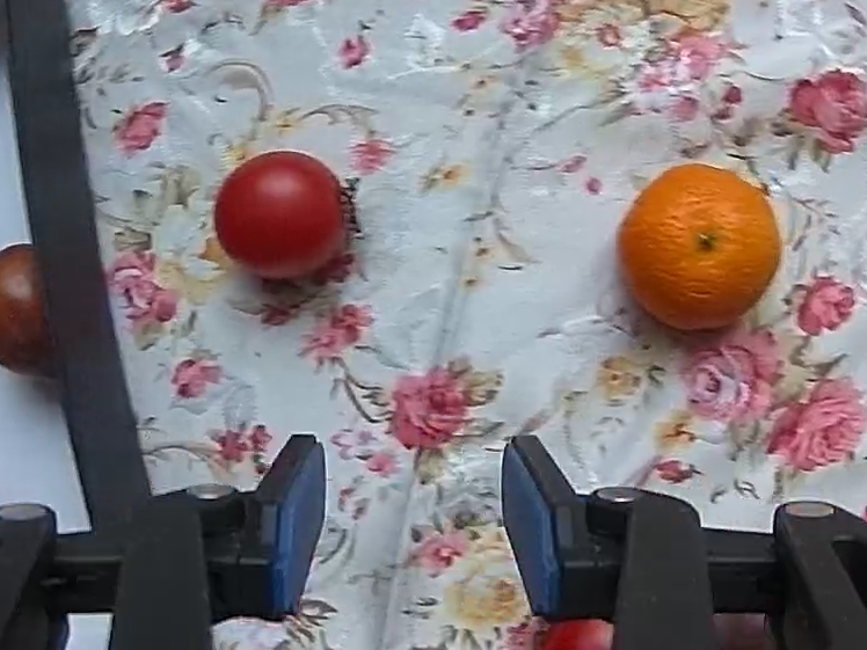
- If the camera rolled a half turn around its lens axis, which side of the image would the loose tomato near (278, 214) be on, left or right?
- right
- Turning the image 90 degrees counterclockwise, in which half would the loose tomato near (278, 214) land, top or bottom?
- bottom
